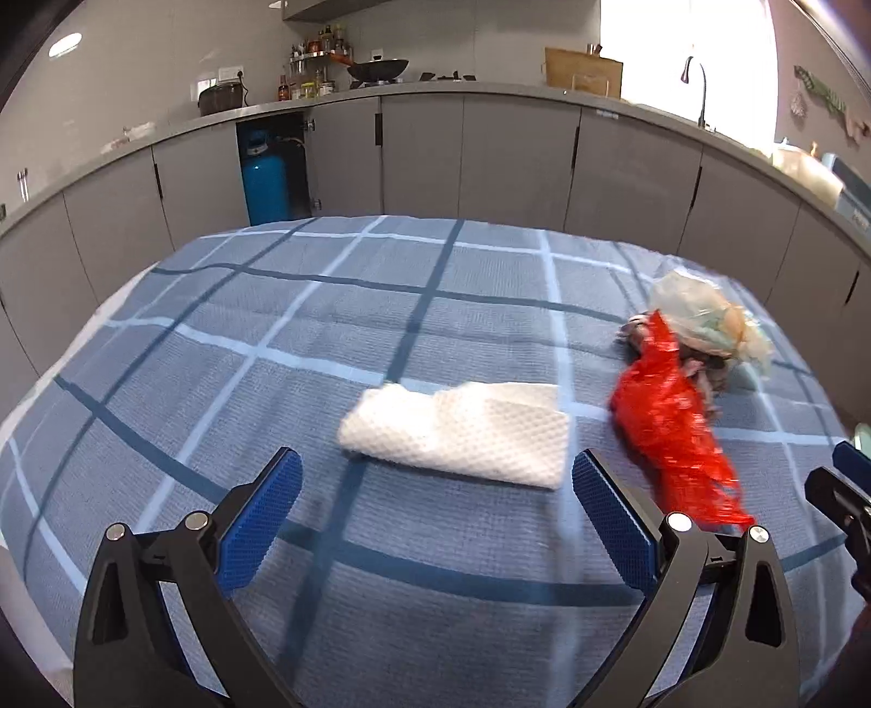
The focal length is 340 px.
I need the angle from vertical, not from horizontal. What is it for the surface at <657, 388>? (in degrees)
57
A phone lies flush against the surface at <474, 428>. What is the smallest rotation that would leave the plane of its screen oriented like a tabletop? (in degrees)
12
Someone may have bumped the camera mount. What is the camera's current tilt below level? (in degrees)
42
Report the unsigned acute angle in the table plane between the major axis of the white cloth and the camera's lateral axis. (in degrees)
11
